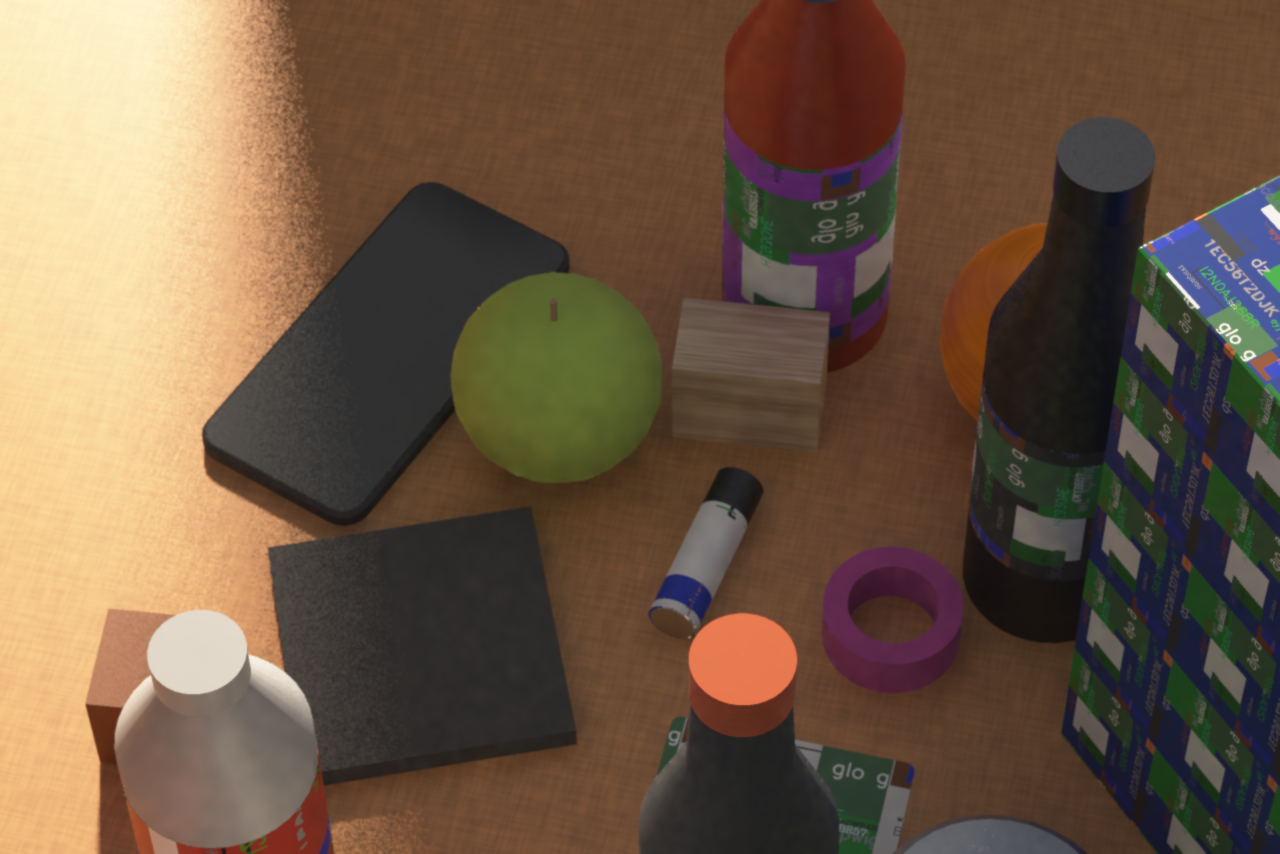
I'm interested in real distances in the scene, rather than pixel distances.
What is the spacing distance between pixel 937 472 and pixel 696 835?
30.5cm

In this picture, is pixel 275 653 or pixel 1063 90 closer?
pixel 275 653

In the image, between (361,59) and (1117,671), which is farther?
(361,59)

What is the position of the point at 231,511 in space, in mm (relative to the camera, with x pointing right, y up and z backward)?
(-148, -31, -1328)

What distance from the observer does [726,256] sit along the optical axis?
4.394 ft

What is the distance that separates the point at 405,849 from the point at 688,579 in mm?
138

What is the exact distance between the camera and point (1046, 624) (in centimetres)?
128.1

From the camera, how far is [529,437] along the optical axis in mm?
1287

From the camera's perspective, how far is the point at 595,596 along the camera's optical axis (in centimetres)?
130.4

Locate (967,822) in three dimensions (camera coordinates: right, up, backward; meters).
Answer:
(0.108, -0.130, -1.209)

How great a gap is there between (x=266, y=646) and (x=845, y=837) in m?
0.216

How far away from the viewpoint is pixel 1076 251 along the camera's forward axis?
1139 millimetres

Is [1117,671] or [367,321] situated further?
[367,321]

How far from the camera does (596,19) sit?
1.466 m

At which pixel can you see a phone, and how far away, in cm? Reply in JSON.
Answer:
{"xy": [374, 355], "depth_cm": 135.8}

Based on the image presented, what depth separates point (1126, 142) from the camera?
3.686ft

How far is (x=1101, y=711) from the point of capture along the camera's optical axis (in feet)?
4.025

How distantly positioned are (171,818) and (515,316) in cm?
25.1
